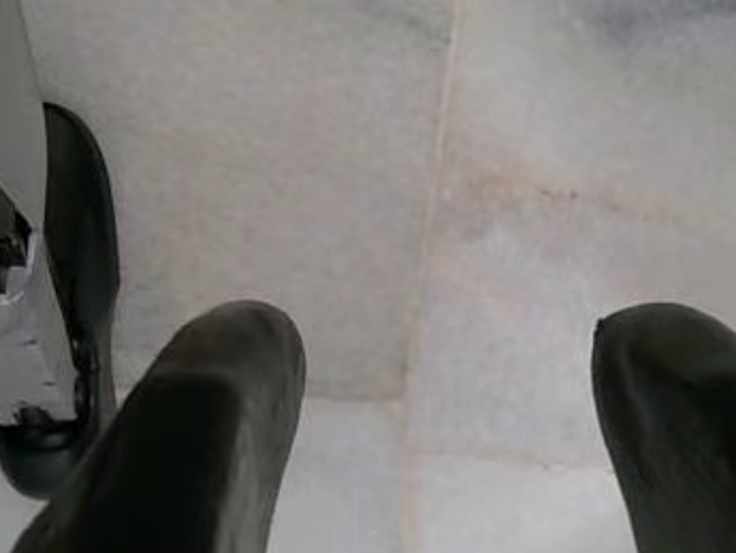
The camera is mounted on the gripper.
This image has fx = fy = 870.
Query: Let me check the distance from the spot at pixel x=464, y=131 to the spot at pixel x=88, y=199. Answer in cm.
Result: 22.5
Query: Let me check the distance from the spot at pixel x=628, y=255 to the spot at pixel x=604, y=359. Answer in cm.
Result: 47.5
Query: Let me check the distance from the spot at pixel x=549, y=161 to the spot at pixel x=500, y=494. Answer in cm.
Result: 21.1
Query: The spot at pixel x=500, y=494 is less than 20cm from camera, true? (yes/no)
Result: no
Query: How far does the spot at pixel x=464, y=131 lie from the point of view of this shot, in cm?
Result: 52.7
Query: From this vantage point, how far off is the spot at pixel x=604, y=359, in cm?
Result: 9.6
